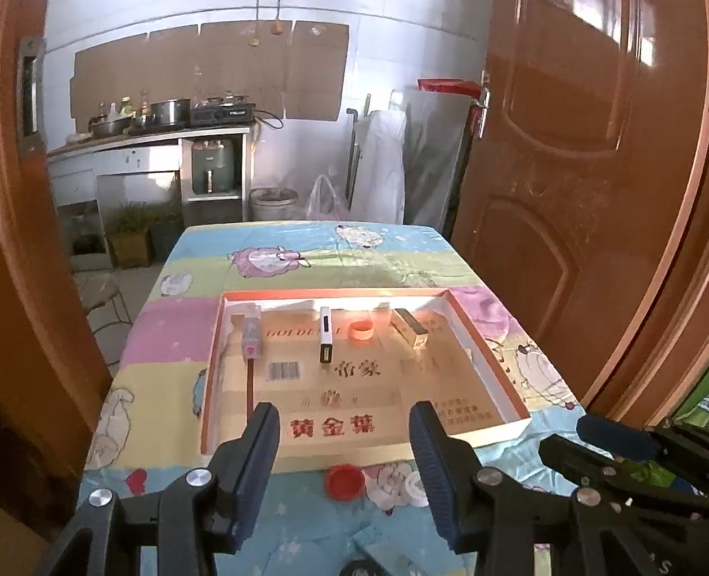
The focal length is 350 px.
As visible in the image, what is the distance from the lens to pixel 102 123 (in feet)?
4.230

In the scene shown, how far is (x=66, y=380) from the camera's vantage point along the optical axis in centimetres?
21.7

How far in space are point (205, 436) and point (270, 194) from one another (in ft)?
6.257

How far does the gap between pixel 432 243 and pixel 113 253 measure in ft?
5.819

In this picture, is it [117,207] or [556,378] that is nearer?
[556,378]

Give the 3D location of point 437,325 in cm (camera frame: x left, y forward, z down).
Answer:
(-10.8, 43.7, 4.7)

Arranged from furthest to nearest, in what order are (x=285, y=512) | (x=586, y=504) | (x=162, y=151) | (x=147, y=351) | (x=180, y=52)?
(x=180, y=52), (x=162, y=151), (x=147, y=351), (x=285, y=512), (x=586, y=504)

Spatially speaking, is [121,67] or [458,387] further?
[121,67]

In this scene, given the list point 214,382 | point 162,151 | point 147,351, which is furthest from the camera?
point 162,151

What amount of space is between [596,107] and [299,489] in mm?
844

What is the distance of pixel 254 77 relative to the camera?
1735 mm

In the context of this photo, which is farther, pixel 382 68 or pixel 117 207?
pixel 382 68

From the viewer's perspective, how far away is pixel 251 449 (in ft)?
0.286

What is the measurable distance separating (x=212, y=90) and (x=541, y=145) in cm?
182.9

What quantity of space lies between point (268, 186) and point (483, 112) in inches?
57.57

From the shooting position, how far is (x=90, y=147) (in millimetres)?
1242

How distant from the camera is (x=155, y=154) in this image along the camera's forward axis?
4.569 ft

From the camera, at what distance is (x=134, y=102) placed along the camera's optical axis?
1592 mm

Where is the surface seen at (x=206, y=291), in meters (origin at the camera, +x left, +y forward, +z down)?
(0.208, 0.456, 0.002)

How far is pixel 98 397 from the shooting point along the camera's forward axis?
0.867 feet

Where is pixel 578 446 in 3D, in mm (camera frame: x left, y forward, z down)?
(-115, 135, 77)

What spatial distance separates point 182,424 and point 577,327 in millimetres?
747

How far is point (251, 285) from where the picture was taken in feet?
1.577
